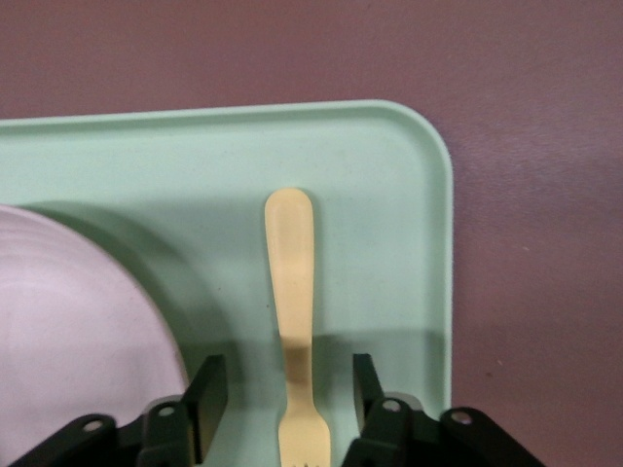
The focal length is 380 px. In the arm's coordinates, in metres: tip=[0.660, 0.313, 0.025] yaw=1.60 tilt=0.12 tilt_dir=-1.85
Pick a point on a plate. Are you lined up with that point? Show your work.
Plate: pixel (88, 344)
Going straight down, the gripper lands at: (293, 361)
Error right in the picture: about -0.107 m
Error up in the picture: about 0.003 m
Picture right, in the arm's axes = (cos(yaw), sin(yaw)) = (cos(1.60), sin(1.60)) = (-0.029, 1.000)
Picture up, in the arm's axes = (-sin(yaw), cos(yaw)) = (-1.000, -0.029)
Move = error right * picture right + error up * picture up = -0.107 * (-0.029, 1.000) + 0.003 * (-1.000, -0.029) = (0.000, -0.107) m
Goal = tip + move = (0.660, 0.313) + (0.000, -0.107) = (0.660, 0.206) m
Length of the move = sqrt(0.000^2 + (-0.107)^2) = 0.107 m
Lined up (within 0.02 m)? 0.107 >= 0.02, so no
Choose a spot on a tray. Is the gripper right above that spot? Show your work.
Tray: pixel (167, 189)
Going straight down, the gripper lands at: (293, 361)
Error right in the picture: about -0.061 m
Error up in the picture: about 0.081 m
Picture right, in the arm's axes = (cos(yaw), sin(yaw)) = (cos(1.60), sin(1.60)) = (-0.029, 1.000)
Picture up, in the arm's axes = (-sin(yaw), cos(yaw)) = (-1.000, -0.029)
Move = error right * picture right + error up * picture up = -0.061 * (-0.029, 1.000) + 0.081 * (-1.000, -0.029) = (-0.079, -0.063) m
Goal = tip + move = (0.660, 0.313) + (-0.079, -0.063) = (0.581, 0.250) m
Length of the move = sqrt((-0.079)^2 + (-0.063)^2) = 0.101 m
Lined up (within 0.02 m)? 0.101 >= 0.02, so no
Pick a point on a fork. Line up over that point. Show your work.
Fork: pixel (288, 214)
Going straight down, the gripper lands at: (293, 361)
Error right in the picture: about -0.001 m
Error up in the picture: about 0.069 m
Picture right, in the arm's axes = (cos(yaw), sin(yaw)) = (cos(1.60), sin(1.60)) = (-0.029, 1.000)
Picture up, in the arm's axes = (-sin(yaw), cos(yaw)) = (-1.000, -0.029)
Move = error right * picture right + error up * picture up = -0.001 * (-0.029, 1.000) + 0.069 * (-1.000, -0.029) = (-0.069, -0.003) m
Goal = tip + move = (0.660, 0.313) + (-0.069, -0.003) = (0.591, 0.310) m
Length of the move = sqrt((-0.069)^2 + (-0.003)^2) = 0.069 m
Already lined up (within 0.02 m)? 0.069 >= 0.02, so no
